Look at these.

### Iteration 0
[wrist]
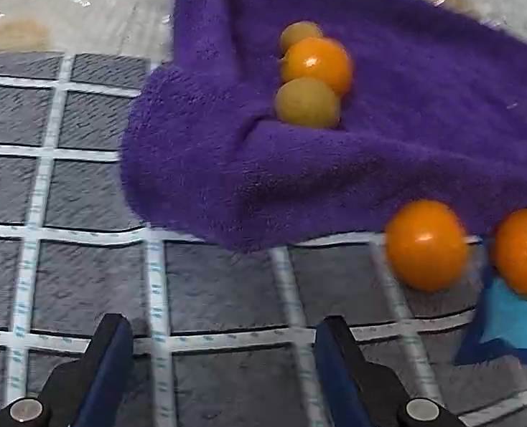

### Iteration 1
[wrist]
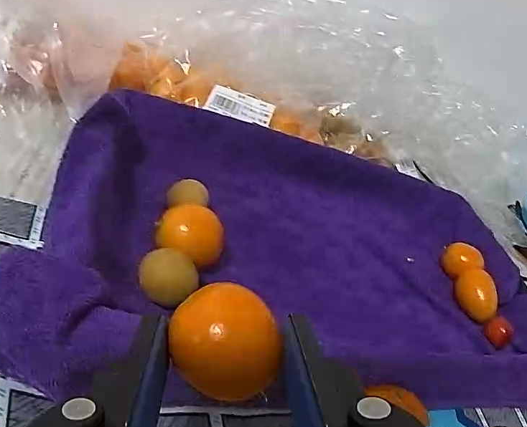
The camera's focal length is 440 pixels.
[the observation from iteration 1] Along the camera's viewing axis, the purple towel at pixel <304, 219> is 31.2 cm out.
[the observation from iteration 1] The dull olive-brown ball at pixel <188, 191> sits 24.6 cm from the camera.
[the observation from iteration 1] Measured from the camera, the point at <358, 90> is 43.9 cm away.
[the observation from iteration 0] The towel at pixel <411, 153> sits 14.8 cm from the camera.
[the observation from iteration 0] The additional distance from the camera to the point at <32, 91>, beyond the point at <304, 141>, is 3.6 cm.
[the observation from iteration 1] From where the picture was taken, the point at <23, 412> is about 12.9 cm away.
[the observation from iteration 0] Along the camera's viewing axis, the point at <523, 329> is 15.8 cm out.
